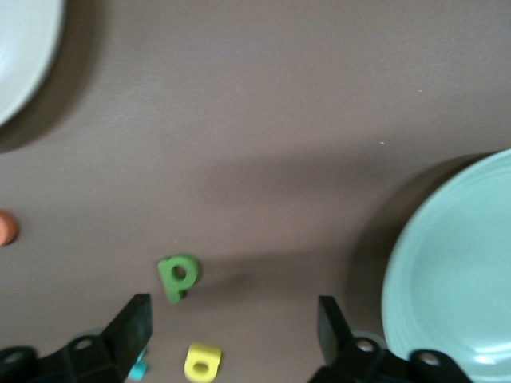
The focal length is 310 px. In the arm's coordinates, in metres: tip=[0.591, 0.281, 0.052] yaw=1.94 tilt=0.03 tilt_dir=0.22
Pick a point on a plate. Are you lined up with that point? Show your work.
Plate: pixel (445, 303)
Going straight down, the gripper lands at: (241, 266)
Offset right in the image ≈ 0.144 m
Offset up in the image ≈ -0.028 m
Image right, in the arm's axes = (cos(yaw), sin(yaw)) = (cos(1.94), sin(1.94)) = (-0.361, 0.933)
Image up, in the arm's axes = (-sin(yaw), cos(yaw)) = (-0.933, -0.361)
Move = offset right × image right + offset up × image up = 0.144 × (-0.361, 0.933) + (-0.028) × (-0.933, -0.361) = (-0.026, 0.144) m
Goal = tip + move = (0.591, 0.281) + (-0.026, 0.144) = (0.565, 0.425) m
Distance to move = √((-0.026)² + 0.144²) = 0.146 m
Lined up (within 0.02 m)? 0.146 ≥ 0.02, so no
